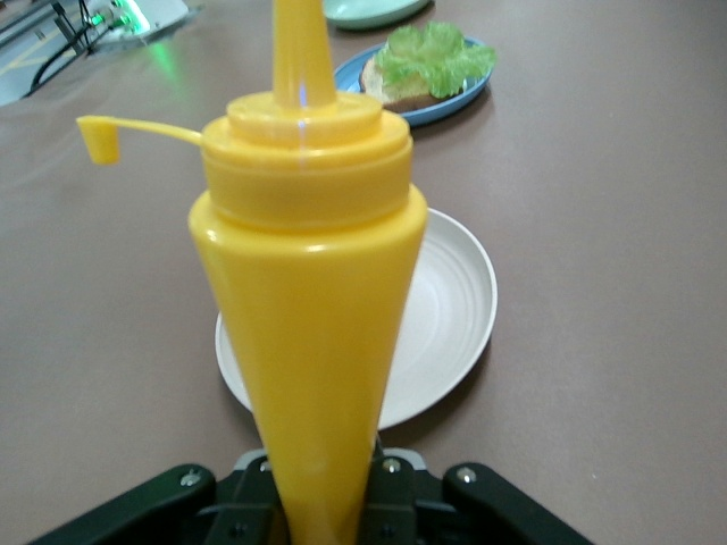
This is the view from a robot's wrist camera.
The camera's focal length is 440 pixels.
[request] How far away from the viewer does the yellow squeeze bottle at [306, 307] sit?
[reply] About 7.4 cm
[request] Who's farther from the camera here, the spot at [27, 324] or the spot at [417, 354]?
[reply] The spot at [27, 324]
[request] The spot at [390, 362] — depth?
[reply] About 9.6 cm
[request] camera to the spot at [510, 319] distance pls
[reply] About 29.6 cm
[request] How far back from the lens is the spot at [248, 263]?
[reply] About 7.0 cm
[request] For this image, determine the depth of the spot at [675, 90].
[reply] About 42.4 cm
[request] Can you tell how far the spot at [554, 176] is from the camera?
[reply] About 37.9 cm
